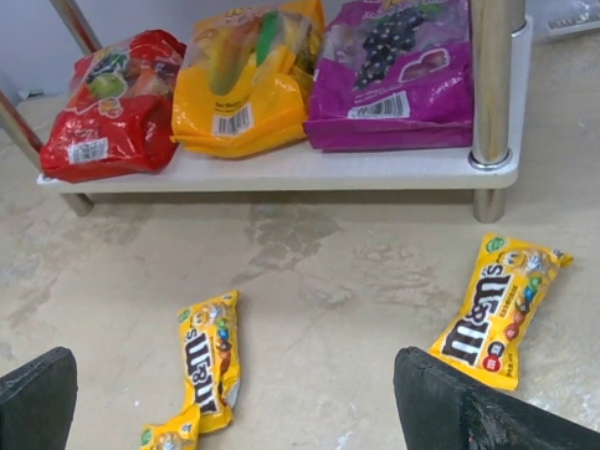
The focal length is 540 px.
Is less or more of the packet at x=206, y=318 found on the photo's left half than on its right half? more
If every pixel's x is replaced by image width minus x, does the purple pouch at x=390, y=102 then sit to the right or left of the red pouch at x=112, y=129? left
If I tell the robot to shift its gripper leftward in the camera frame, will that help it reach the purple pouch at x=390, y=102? no
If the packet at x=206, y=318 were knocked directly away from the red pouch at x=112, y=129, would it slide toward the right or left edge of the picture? right
